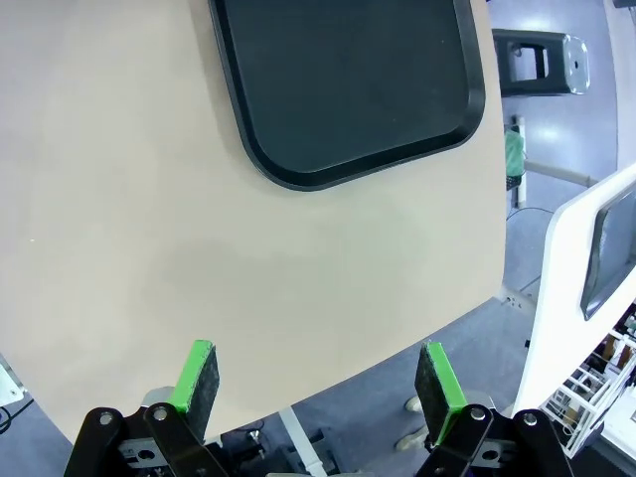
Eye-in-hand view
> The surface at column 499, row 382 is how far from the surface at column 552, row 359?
Roughly 183.6cm in a straight line.
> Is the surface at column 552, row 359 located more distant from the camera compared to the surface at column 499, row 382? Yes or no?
no
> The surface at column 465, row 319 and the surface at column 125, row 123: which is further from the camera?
The surface at column 465, row 319 is more distant.
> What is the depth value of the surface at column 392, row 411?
Looks like 178.6cm.
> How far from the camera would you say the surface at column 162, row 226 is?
27.6cm, roughly.
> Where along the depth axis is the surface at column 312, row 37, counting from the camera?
The surface at column 312, row 37 sits about 26.6cm away.
